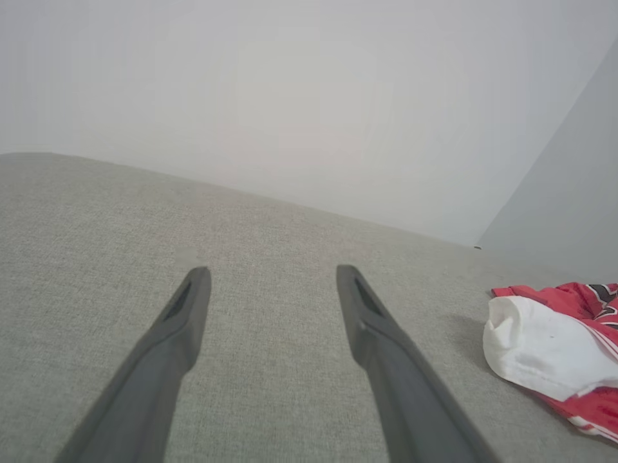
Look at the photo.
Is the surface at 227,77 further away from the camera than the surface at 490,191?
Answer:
Nope
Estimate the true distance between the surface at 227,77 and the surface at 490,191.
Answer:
24 inches
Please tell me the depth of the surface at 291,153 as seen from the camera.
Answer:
25 inches
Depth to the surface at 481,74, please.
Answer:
23 inches
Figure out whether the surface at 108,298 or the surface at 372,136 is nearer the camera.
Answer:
The surface at 108,298
